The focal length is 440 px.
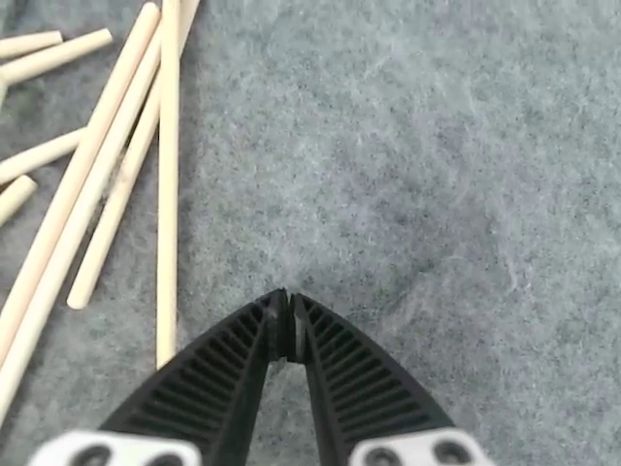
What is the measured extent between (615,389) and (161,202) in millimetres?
204

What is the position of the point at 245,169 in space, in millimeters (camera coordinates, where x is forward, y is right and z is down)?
(159, -22, -21)

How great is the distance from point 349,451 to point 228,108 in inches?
4.79

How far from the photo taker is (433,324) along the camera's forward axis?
0.171 meters

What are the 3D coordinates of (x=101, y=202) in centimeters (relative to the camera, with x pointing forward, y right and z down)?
(14.1, -6.5, -0.8)

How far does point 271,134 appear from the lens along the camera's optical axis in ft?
0.536

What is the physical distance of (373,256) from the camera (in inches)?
6.65

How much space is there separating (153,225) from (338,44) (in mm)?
100

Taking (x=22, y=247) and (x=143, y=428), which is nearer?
(x=143, y=428)

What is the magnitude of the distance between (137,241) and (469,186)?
13.2cm

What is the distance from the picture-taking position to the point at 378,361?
101mm

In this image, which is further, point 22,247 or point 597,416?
point 597,416

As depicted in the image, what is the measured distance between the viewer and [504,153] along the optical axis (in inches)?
7.55

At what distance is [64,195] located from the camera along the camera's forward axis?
0.436 ft

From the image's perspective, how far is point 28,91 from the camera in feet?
0.457

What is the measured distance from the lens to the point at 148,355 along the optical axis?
5.48 inches

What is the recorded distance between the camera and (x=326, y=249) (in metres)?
0.164

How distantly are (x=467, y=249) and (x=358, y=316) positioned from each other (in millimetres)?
55

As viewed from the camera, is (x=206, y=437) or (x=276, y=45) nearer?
(x=206, y=437)

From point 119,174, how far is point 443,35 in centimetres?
14.4

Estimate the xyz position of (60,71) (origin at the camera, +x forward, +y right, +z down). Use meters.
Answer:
(0.143, -0.079, -0.051)

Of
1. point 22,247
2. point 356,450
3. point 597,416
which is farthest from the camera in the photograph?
point 597,416

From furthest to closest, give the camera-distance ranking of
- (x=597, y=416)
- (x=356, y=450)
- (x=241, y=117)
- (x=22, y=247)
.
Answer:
(x=597, y=416) > (x=241, y=117) > (x=22, y=247) > (x=356, y=450)
